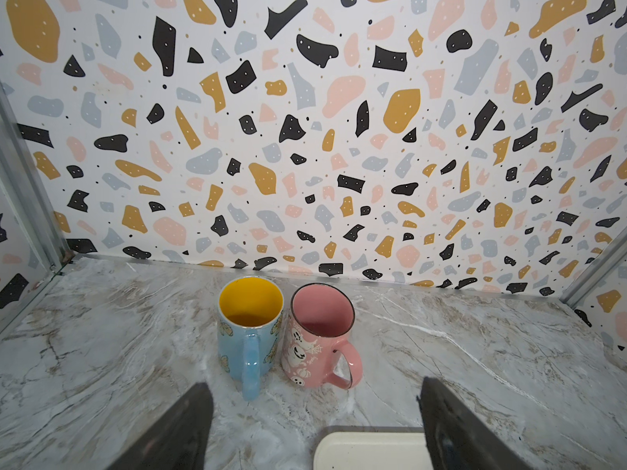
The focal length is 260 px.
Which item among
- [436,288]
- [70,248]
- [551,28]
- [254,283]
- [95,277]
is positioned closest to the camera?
[254,283]

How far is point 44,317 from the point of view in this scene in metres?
0.391

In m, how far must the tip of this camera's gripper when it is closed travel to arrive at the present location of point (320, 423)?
0.308

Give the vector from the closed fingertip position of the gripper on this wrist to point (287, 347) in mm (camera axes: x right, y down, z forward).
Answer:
(-36, 88, 262)

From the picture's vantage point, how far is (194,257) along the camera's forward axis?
0.552 m

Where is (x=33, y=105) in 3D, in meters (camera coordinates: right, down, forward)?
(-0.396, -0.172, 0.388)

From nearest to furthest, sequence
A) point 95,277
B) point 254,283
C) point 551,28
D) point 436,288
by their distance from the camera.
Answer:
point 254,283 → point 551,28 → point 95,277 → point 436,288

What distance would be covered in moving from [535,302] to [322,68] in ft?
2.332

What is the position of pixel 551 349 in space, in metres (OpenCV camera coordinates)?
(0.494, 0.222, 0.528)

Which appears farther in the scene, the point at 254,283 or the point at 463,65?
the point at 463,65

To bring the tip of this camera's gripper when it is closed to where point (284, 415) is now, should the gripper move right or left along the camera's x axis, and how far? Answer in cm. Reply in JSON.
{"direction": "left", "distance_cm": 3.9}

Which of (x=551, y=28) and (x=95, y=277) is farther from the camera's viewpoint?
(x=95, y=277)

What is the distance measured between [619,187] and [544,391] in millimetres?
434

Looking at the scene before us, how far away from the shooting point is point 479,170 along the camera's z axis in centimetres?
50.5

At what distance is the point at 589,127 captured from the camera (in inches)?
18.80

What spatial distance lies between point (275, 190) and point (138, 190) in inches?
9.25

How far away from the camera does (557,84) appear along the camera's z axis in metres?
0.437

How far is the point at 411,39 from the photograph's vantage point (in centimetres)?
38.9

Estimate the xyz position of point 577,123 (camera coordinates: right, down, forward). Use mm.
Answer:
(471, -185, 471)

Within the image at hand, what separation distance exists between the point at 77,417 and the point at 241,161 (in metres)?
0.382

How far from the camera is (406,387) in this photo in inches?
15.91

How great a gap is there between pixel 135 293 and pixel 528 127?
2.422 feet

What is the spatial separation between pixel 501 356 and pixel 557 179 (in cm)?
35.0

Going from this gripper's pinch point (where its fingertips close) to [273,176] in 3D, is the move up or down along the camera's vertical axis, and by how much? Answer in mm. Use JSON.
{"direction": "up", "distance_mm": 151}

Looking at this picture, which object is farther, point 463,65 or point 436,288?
point 436,288

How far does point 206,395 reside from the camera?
0.289 feet

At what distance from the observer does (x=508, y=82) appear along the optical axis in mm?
430
